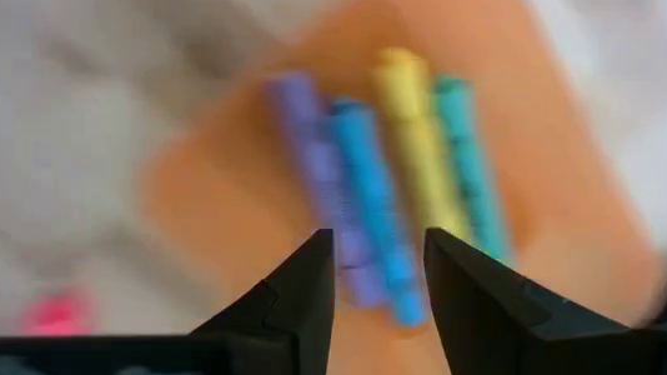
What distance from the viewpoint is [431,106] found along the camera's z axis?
0.188 meters

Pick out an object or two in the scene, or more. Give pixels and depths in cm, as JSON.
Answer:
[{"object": "orange tray", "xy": [201, 184], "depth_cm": 18.6}]

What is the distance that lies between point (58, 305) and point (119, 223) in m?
0.050

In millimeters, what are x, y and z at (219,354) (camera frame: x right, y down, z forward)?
(-10, 14, 35)

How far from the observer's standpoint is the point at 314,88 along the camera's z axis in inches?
7.07

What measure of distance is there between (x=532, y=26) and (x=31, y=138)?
22.6 centimetres

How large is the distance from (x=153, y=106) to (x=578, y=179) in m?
0.222

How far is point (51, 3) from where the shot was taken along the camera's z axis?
0.505 feet

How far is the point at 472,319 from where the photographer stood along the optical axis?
0.075m

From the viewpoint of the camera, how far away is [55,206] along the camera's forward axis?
17.7 cm

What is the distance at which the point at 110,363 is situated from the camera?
3.4 cm

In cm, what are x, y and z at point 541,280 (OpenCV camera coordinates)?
(12.7, 5.7, 24.2)

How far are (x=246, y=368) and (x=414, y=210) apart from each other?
17.7cm

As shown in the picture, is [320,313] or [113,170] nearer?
[320,313]

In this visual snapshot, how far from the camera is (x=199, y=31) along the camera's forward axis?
16.6cm

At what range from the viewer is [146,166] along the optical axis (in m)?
0.179

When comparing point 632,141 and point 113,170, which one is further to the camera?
point 632,141

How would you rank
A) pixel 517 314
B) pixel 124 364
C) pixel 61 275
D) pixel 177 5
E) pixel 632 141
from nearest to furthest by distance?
pixel 124 364 → pixel 517 314 → pixel 177 5 → pixel 61 275 → pixel 632 141
